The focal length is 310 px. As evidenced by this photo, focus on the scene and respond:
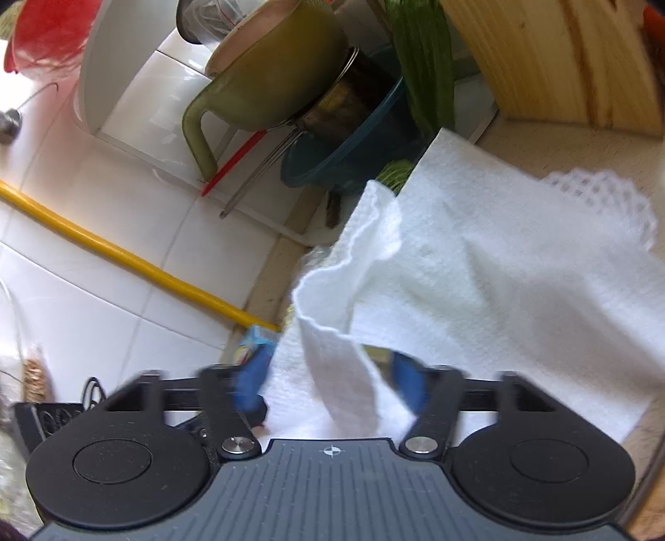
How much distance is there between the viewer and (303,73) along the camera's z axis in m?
0.250

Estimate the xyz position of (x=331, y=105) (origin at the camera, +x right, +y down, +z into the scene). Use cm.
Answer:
(-0.5, -17.3, 28.2)

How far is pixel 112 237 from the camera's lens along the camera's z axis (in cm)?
32.1

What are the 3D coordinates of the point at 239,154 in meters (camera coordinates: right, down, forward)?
(-0.119, -0.151, 0.351)

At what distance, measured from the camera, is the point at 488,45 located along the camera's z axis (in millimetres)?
169

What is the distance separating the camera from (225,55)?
0.716ft

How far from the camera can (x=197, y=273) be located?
382 millimetres

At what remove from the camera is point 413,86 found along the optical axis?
0.722 feet

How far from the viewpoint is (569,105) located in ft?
0.513

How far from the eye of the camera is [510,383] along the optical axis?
0.077 metres

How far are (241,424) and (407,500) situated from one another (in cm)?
4.0

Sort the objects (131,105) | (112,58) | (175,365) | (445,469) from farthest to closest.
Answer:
(175,365) → (131,105) → (112,58) → (445,469)

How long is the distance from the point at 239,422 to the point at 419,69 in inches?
10.22

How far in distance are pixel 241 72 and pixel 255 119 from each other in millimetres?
72

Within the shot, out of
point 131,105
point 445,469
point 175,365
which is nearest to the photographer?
point 445,469

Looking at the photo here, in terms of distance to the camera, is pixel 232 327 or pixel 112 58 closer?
pixel 112 58

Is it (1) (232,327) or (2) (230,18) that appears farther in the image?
(1) (232,327)

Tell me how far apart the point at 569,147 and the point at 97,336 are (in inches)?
21.20

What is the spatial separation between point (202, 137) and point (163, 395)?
0.327 meters

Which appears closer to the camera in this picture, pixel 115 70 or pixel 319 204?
pixel 115 70

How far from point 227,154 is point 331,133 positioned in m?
0.141

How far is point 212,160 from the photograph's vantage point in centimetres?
33.9

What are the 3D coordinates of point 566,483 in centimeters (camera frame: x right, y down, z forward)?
(4.1, 3.7, 3.5)
